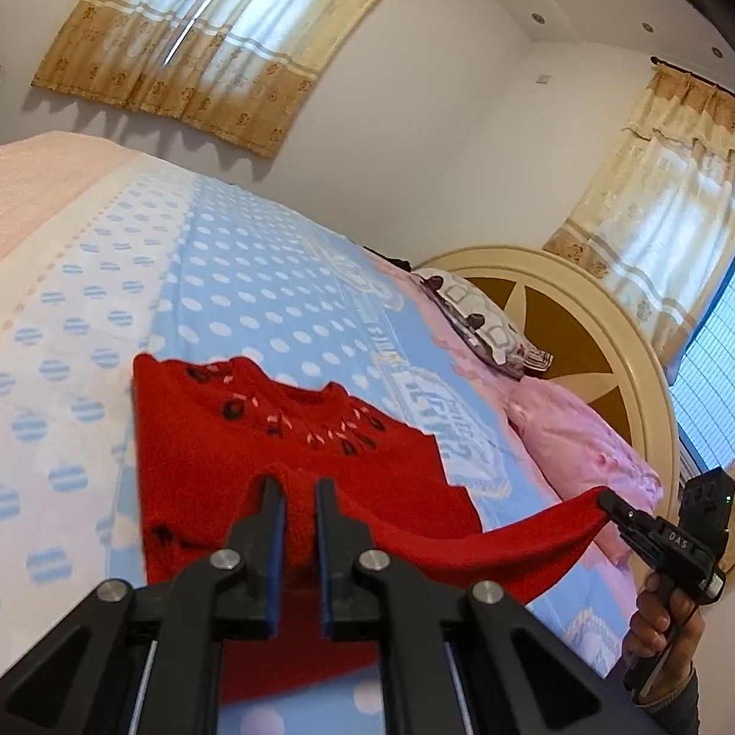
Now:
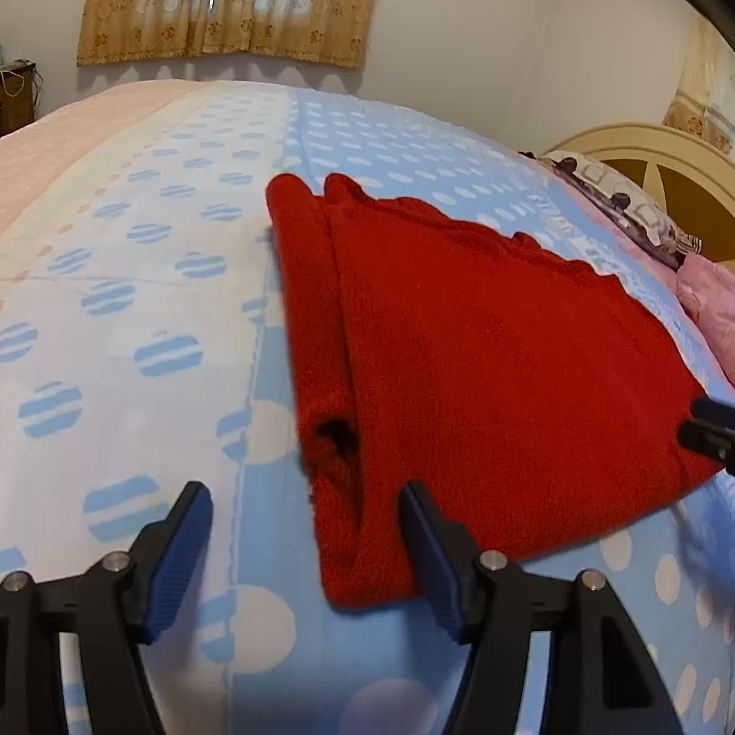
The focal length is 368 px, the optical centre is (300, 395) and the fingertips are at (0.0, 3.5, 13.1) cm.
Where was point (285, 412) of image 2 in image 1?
[132, 522]
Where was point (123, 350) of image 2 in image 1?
[41, 470]
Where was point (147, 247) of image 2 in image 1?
[53, 385]
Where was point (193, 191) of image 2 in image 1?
[87, 329]
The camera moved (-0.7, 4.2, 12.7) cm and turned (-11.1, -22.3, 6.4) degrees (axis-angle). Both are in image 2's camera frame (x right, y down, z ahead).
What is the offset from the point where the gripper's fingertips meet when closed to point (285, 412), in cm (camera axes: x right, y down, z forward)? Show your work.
In image 1: (132, 522)
Lens distortion: too large to triangulate
Estimated depth ≈ 14.3 cm
Right of the camera = (x − centre x) × depth / focal length = (285 − 300) × 14.3 / 368 = -0.6 cm
Down from the camera = (y − centre y) × depth / focal length = (412 − 395) × 14.3 / 368 = 0.7 cm
From the fingertips = (right, down, depth) − fingertips = (-0.6, 0.7, 14.3) − (0.0, 3.5, 13.1) = (-0.6, -2.8, 1.2) cm
Between the fingers? no
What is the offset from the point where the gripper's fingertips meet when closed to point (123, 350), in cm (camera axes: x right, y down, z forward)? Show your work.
In image 1: (41, 470)
Lens distortion: too large to triangulate
Estimated depth ≈ 14.9 cm
Right of the camera ≈ -7.9 cm
Down from the camera ≈ -2.0 cm
From the fingertips = (right, down, depth) − fingertips = (-7.9, -2.0, 14.9) − (0.0, 3.5, 13.1) = (-7.9, -5.5, 1.8) cm
Between the fingers? no
